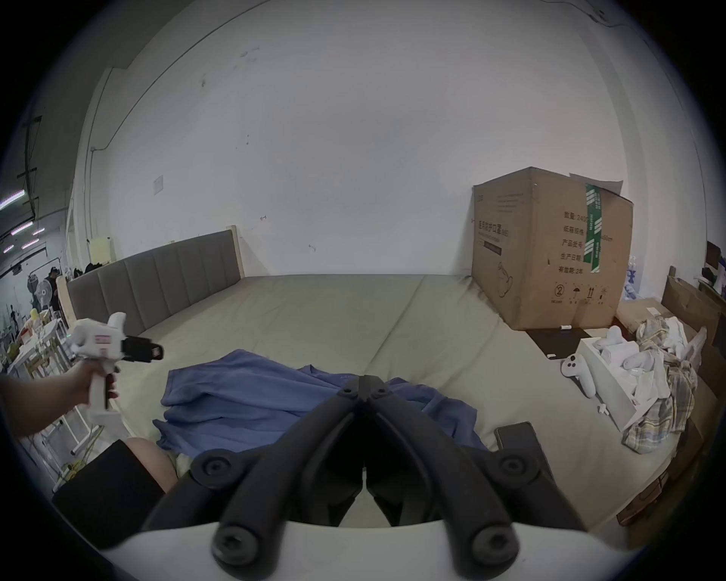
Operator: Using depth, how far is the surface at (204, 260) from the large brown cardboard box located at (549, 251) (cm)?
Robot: 157.9
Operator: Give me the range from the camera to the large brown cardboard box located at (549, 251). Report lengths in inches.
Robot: 18.0
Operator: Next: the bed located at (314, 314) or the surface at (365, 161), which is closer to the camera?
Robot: bed located at (314, 314)
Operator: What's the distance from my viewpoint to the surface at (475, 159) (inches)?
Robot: 35.2
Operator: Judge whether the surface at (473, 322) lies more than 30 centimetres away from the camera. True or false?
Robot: True.
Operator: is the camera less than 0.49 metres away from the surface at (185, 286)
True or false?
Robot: False.
